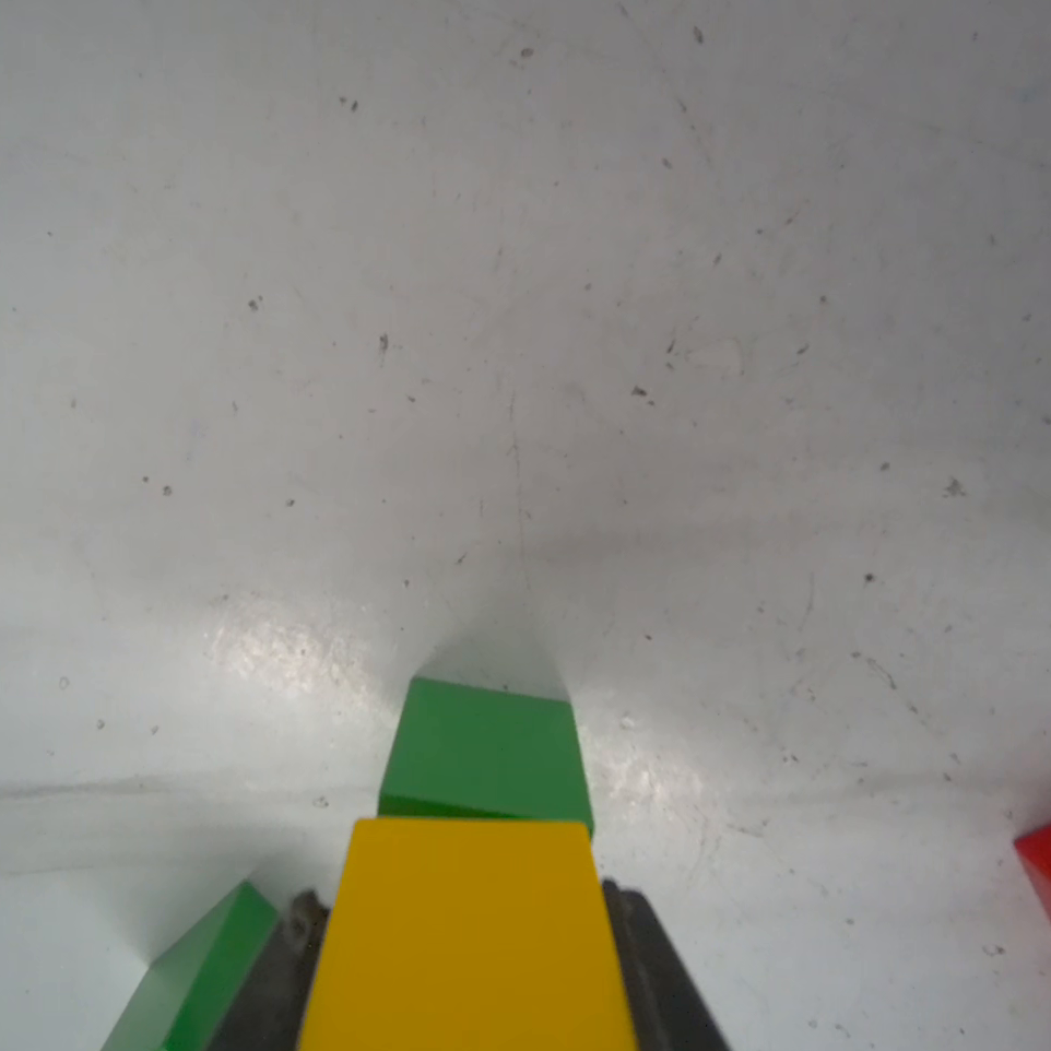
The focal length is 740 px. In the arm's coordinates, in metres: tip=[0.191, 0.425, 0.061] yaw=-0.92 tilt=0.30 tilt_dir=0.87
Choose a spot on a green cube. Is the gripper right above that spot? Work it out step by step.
Green cube: pixel (486, 757)
Where the gripper would land: (492, 750)
Error right in the image ~ 0.000 m
Error up in the image ~ 0.009 m
Image right, in the arm's axes = (cos(yaw), sin(yaw)) = (cos(-0.92), sin(-0.92)) = (0.606, -0.796)
Image up, in the arm's axes = (-sin(yaw), cos(yaw)) = (0.796, 0.606)
Move = error right * image right + error up * image up = 0.000 * (0.606, -0.796) + 0.009 * (0.796, 0.606) = (0.007, 0.005) m
Goal = tip + move = (0.191, 0.425) + (0.007, 0.005) = (0.198, 0.430) m
Length of the move = sqrt(0.007**2 + 0.005**2) = 0.009 m
Lined up (within 0.02 m)? 0.009 < 0.02, so yes
